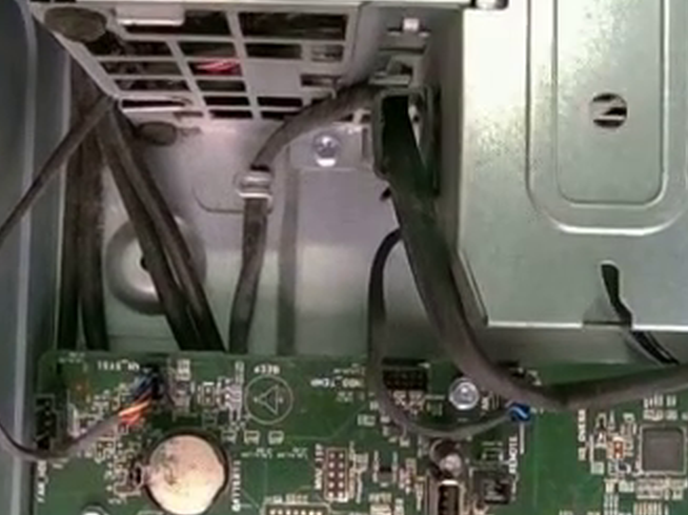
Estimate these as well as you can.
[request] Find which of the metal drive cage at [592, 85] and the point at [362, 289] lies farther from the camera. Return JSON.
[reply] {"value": "point at [362, 289]"}
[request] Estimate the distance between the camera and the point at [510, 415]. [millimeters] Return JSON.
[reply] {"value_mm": 213}
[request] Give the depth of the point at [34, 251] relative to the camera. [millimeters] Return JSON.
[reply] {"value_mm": 211}
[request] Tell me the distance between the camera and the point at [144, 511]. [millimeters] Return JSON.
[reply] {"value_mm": 209}
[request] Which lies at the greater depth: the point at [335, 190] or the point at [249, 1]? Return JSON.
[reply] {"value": "point at [335, 190]"}
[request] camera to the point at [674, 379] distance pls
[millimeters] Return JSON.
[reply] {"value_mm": 209}
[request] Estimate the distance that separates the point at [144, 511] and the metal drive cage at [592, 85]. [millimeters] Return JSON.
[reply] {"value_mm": 149}
